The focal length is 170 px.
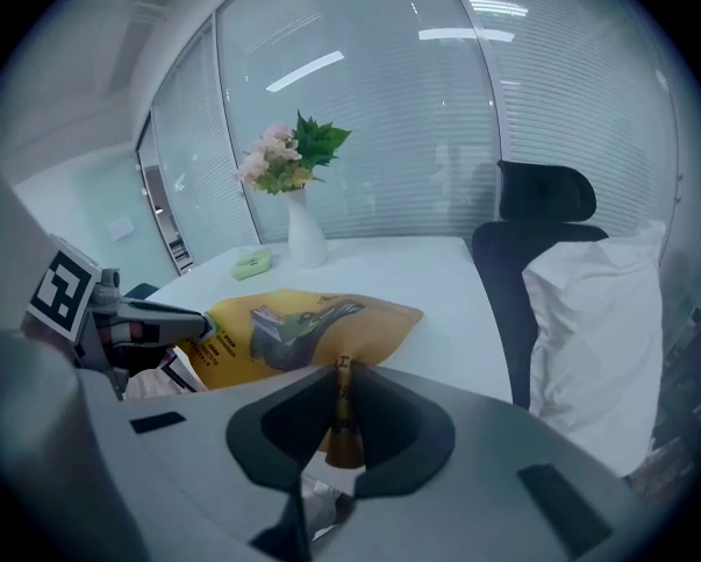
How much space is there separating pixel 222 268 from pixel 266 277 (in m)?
0.34

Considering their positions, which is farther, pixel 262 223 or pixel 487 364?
pixel 262 223

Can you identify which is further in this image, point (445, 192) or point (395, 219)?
point (395, 219)

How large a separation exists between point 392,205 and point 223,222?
98.0 centimetres

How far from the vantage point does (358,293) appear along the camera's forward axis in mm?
320

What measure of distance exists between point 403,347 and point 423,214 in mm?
498

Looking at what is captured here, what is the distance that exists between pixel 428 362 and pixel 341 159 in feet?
2.11

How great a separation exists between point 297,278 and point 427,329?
0.31m

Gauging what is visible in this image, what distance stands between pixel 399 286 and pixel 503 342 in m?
0.19

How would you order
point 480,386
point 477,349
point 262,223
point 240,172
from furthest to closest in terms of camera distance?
point 262,223 > point 240,172 > point 477,349 > point 480,386

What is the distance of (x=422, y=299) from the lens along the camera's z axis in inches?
10.91

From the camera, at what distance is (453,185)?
47.0cm

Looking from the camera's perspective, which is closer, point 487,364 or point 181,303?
point 487,364

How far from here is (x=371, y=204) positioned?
595mm

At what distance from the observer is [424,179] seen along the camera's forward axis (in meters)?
0.49

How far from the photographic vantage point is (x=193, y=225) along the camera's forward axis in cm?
104.3

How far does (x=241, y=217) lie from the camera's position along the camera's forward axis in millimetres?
824

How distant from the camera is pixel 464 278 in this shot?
30.5cm

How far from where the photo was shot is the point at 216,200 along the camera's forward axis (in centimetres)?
82.9

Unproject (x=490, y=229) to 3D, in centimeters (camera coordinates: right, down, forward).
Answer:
(31.7, -11.5, 33.1)

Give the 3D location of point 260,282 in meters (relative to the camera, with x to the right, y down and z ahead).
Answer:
(-0.239, 0.004, 0.438)

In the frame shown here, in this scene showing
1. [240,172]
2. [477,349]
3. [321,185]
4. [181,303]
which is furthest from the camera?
[321,185]

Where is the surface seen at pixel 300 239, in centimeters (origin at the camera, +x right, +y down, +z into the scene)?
(-12.3, -10.3, 41.5)
